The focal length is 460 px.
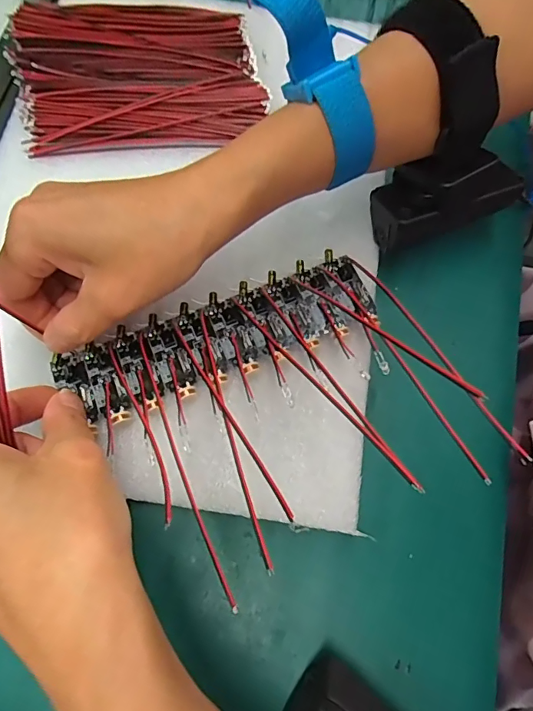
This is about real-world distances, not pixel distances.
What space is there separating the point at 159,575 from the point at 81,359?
10.5 centimetres

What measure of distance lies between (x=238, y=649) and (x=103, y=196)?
0.619ft

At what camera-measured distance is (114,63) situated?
26.8cm

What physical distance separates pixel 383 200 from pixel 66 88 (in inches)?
7.45

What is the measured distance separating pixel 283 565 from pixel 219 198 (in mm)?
159

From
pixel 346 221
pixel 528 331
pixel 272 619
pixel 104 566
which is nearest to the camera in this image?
pixel 104 566

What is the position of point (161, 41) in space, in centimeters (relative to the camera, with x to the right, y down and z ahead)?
(-6.1, -18.2, 27.2)

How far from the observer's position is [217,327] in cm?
22.7

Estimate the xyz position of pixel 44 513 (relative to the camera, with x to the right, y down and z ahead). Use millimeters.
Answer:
(-68, 48, 140)

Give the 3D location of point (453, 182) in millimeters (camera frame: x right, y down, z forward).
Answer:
(83, -77, 207)

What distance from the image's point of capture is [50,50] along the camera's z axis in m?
0.27

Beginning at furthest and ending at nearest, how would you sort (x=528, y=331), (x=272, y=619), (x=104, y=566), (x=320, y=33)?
(x=528, y=331) > (x=272, y=619) > (x=320, y=33) > (x=104, y=566)

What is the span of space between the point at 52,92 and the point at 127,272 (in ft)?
0.52

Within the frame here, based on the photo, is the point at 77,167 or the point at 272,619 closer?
the point at 272,619

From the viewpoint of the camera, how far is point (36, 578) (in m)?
0.13

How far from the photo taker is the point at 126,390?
0.21 m

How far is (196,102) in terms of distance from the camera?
266 mm

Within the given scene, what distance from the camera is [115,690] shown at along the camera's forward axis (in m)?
0.12

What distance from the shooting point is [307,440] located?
214 mm

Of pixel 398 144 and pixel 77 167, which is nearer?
pixel 398 144

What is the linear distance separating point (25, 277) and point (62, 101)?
14.1cm

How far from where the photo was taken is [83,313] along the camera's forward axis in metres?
0.19

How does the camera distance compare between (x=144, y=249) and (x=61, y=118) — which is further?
(x=61, y=118)
